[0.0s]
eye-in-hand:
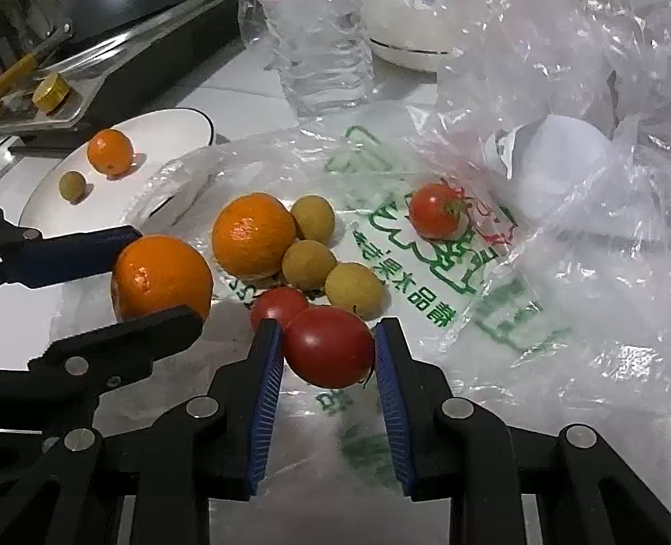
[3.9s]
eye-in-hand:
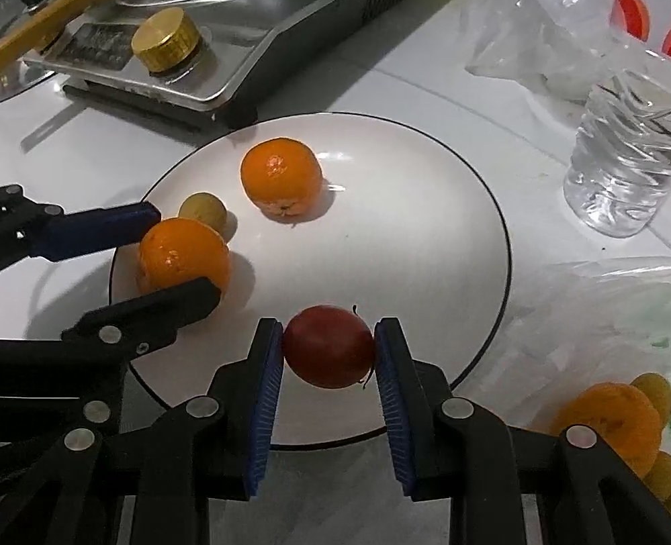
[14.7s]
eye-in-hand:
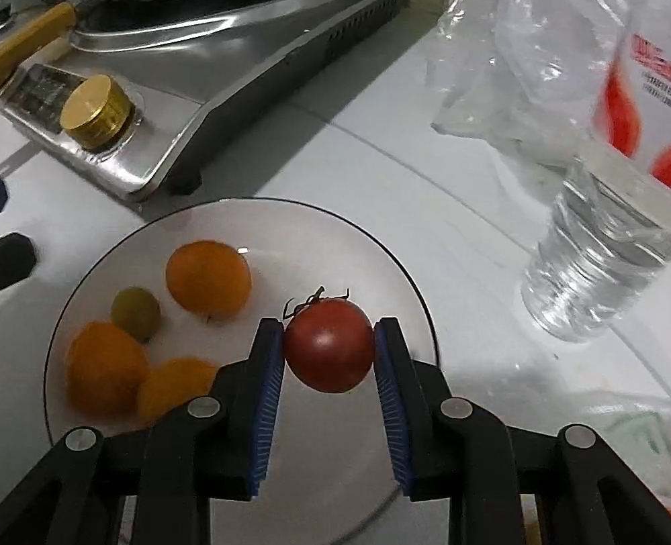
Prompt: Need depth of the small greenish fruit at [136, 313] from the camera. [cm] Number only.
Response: 18.0

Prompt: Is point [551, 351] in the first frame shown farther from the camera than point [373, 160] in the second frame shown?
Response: No.

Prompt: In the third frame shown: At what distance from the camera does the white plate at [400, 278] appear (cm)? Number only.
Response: 18.2

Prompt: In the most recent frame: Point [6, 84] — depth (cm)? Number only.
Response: 25.7

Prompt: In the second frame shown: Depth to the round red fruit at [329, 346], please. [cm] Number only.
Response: 11.6

